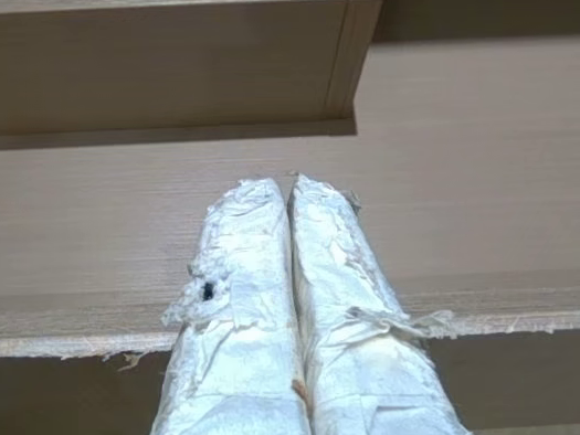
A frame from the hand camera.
Query: Which one is more in the foreground, the spot at pixel (462, 66) or the spot at pixel (138, 66)?
Result: the spot at pixel (138, 66)
Query: Which of the two, the spot at pixel (545, 28) or the spot at pixel (42, 272), is further from the camera?
Result: the spot at pixel (545, 28)
Query: what is distance of the spot at pixel (534, 171) to the camera
In inches, please. A rough figure will do.
Result: ~19 in
Query: Estimate the camera's range to the spot at pixel (485, 202). In inches, please. A rough figure will do.
Result: ~18 in
Query: what depth is the spot at pixel (199, 106) at
In inches, please. A rough figure will do.
Result: ~18 in
